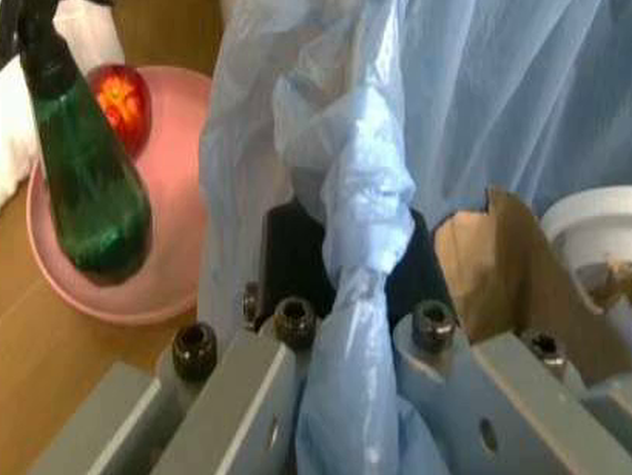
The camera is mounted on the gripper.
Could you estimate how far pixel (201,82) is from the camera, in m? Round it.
0.49

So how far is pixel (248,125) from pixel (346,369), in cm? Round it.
7

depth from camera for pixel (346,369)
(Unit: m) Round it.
0.09

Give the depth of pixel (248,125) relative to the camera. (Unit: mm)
140

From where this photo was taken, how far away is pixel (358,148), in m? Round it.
0.10

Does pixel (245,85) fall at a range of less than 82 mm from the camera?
nope

